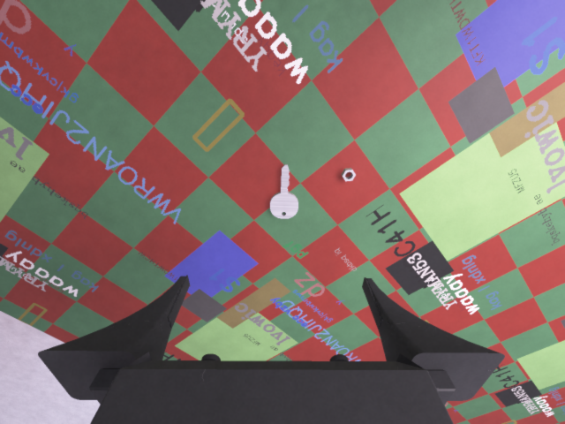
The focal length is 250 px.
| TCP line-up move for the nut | right: 6 cm, up: 1 cm |
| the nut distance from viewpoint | 21 cm |
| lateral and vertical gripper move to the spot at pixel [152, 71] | left: 9 cm, up: 8 cm |
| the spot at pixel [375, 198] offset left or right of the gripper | right: 9 cm |
